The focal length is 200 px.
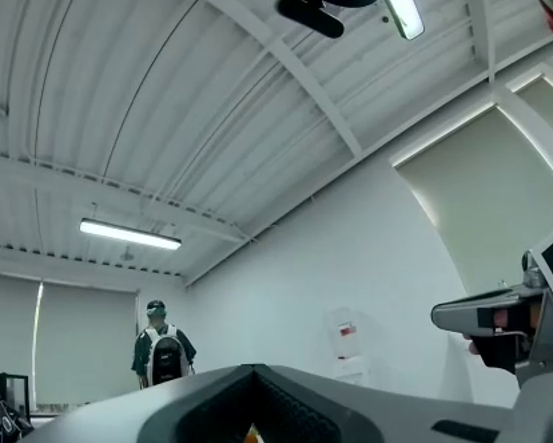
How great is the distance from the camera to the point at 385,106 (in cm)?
199.9

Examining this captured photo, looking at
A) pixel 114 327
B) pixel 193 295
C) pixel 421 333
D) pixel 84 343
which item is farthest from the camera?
pixel 193 295

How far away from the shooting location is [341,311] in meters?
1.740

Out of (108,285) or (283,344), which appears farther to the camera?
(108,285)

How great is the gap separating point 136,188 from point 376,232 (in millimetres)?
2611

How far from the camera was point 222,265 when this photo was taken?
345.7 cm

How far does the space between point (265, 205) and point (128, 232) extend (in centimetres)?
178.4

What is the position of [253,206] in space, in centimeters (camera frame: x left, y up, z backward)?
(32.1, 20.9, -283.3)

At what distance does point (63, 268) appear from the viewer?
222.4 centimetres

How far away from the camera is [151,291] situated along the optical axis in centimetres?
326.7

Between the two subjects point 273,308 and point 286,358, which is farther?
point 273,308

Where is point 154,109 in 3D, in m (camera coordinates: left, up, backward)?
(0.966, 0.980, -1.452)

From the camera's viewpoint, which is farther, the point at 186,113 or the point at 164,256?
the point at 164,256

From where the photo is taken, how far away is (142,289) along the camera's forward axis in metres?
3.142

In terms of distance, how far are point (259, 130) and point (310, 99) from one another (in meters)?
0.549

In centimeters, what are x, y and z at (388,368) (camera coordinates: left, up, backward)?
(-108.9, -129.1, -146.3)

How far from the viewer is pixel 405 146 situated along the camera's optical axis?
215.1 centimetres

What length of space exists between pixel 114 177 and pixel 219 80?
55.73 inches

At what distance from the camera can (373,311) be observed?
5.831 feet

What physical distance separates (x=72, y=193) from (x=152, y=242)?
1064mm

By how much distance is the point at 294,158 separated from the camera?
2.350 m

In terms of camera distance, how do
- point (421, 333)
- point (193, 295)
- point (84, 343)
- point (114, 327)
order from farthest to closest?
point (193, 295) > point (114, 327) > point (84, 343) > point (421, 333)

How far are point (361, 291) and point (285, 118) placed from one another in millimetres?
1839
